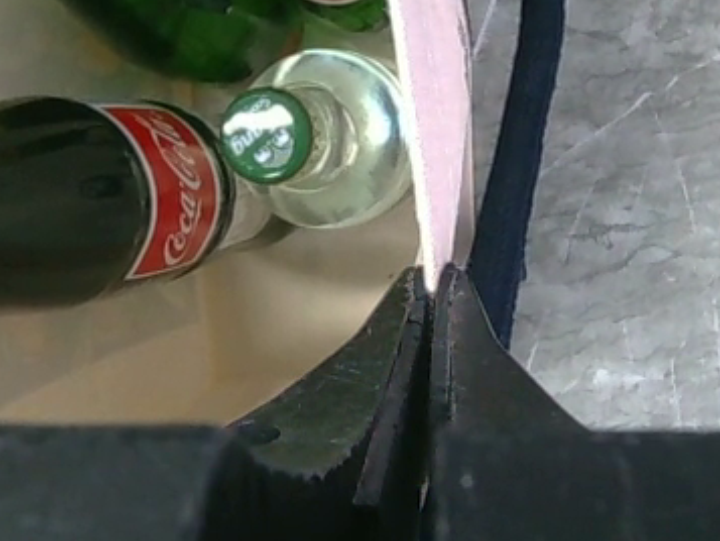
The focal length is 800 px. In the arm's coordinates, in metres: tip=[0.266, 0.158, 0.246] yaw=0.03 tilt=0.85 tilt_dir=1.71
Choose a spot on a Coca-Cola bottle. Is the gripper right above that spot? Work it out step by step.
Coca-Cola bottle: at (33, 202)
Going straight down, the gripper lands at: (519, 213)
Gap right in the picture ≈ -0.106 m
Gap up in the picture ≈ 0.014 m
Picture right, in the arm's axes = (cos(yaw), sin(yaw)) = (cos(0.03), sin(0.03)) = (1.000, 0.030)
Picture up, in the arm's axes = (-sin(yaw), cos(yaw)) = (-0.030, 1.000)
Move = gap right × picture right + gap up × picture up = -0.106 × (1.000, 0.030) + 0.014 × (-0.030, 1.000) = (-0.106, 0.011) m
Goal = tip + move = (0.266, 0.158) + (-0.106, 0.011) = (0.160, 0.169) m
Distance to move = √((-0.106)² + 0.011²) = 0.107 m
Lined up (within 0.02 m)? 0.107 ≥ 0.02, so no
